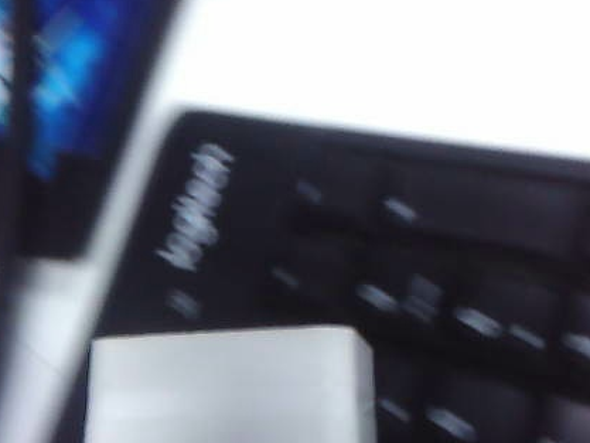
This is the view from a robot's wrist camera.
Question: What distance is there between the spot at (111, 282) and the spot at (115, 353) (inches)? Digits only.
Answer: 2.3

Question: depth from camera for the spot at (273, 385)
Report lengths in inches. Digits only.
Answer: 3.4

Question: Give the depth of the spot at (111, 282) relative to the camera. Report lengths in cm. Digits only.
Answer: 14.7

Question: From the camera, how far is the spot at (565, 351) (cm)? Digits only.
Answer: 11.1

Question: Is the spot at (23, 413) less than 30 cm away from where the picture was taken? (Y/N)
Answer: Y

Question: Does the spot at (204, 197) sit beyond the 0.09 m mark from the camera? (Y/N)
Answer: Y

